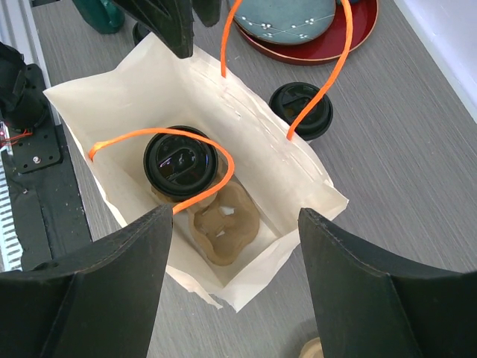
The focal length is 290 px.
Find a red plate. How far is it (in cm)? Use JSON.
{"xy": [325, 48], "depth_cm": 55.8}
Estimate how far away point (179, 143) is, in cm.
34.4
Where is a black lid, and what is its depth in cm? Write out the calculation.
Location: (181, 164)
Edges: (143, 157), (213, 178)
Apparent span = sqrt((213 - 143)^2 + (178 - 157)^2) = 73 px
Physical span ≈ 8.6 cm
Distance from the camera = focal length * physical span / apparent span = 290 * 8.6 / 73 = 34.2 cm
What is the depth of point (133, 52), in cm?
23.8
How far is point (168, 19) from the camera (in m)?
0.194
